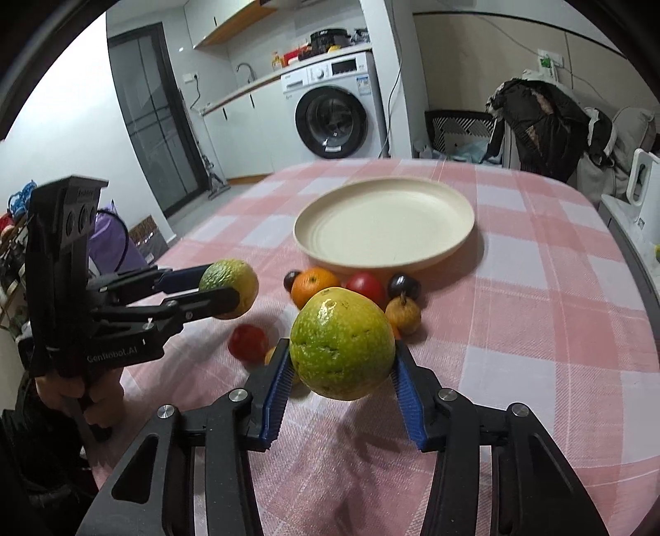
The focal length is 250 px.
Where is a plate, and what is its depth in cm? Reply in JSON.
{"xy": [397, 222], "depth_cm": 27.4}
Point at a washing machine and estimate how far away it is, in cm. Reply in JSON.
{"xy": [333, 99], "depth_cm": 120.5}
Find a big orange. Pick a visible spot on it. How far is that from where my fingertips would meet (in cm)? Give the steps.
Where the fingertips would meet: at (343, 355), depth ≈ 12.9 cm
Big orange: at (312, 280), depth ≈ 18.5 cm
Forward = object depth − fingertip depth = 18.5 − 12.9 = 5.6 cm
Right of the fingertips ≈ -2.2 cm
Down from the fingertips ≈ -4.1 cm
Straight-line distance = √(forward² + right² + down²) = √(5.6² + (-2.2)² + (-4.1)²) = 7.3 cm
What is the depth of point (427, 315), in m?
0.179
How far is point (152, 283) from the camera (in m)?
0.163
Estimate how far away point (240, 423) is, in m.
0.066
